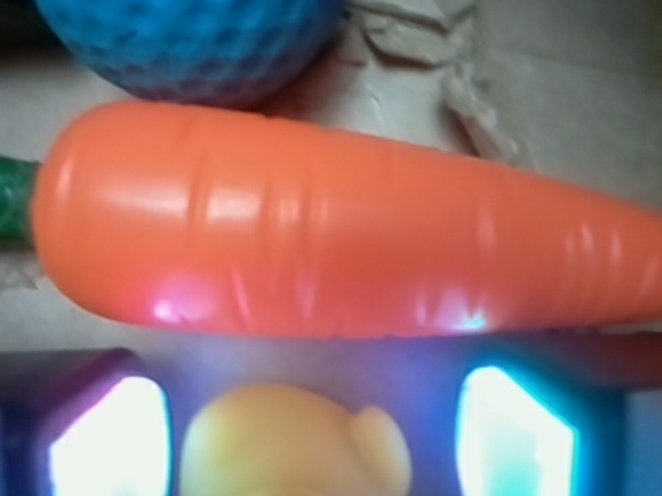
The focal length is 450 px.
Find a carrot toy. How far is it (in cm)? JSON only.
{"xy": [183, 218], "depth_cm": 5.5}
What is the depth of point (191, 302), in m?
0.057
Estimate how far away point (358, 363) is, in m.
0.071
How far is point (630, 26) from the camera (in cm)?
7.0
